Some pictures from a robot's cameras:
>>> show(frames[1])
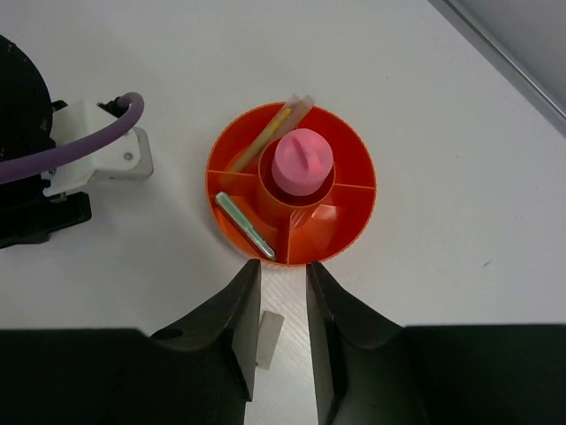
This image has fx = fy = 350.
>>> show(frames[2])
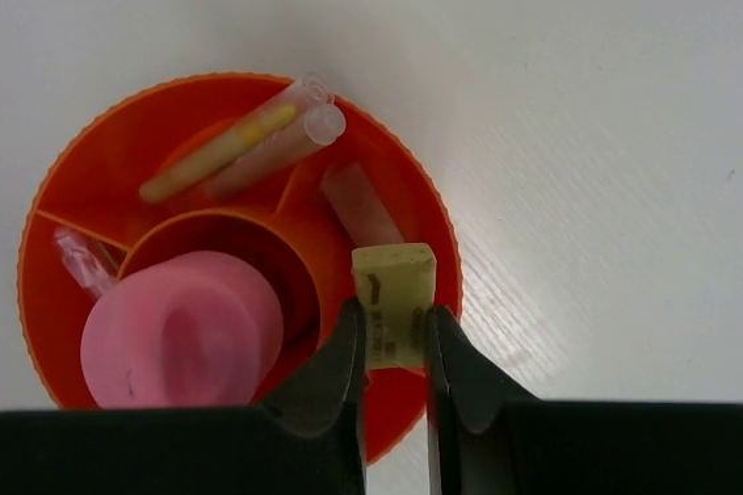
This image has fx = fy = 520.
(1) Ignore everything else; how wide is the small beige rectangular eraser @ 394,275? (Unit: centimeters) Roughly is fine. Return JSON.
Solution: {"result_cm": 2}
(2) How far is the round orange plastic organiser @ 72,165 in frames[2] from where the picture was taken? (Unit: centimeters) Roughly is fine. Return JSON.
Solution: {"result_cm": 17}
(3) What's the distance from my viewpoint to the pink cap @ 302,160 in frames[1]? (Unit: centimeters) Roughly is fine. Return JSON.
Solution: {"result_cm": 24}
